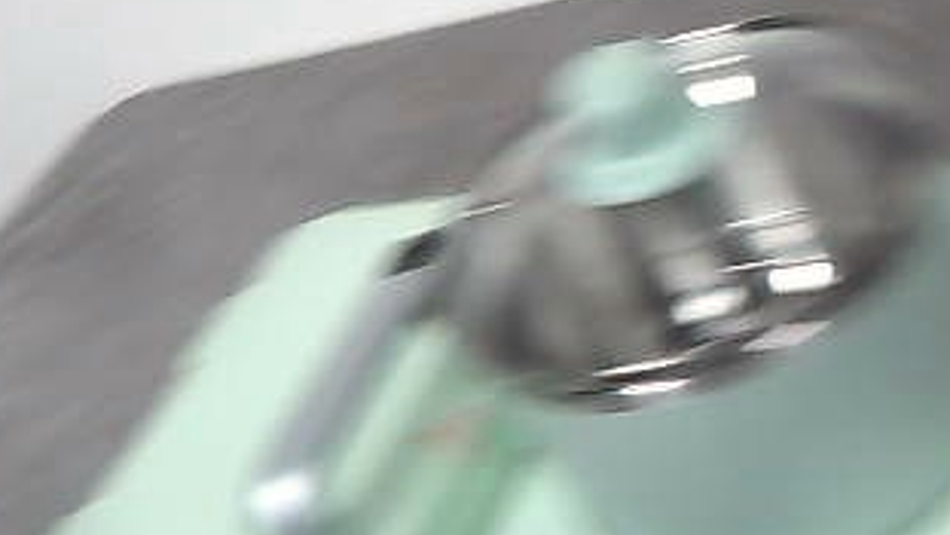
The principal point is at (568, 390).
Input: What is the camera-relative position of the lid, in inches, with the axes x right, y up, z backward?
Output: (1.6, 2.3, -14.9)
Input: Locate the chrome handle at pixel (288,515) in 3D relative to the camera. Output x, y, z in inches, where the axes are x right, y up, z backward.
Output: (-3.3, -1.5, -16.3)
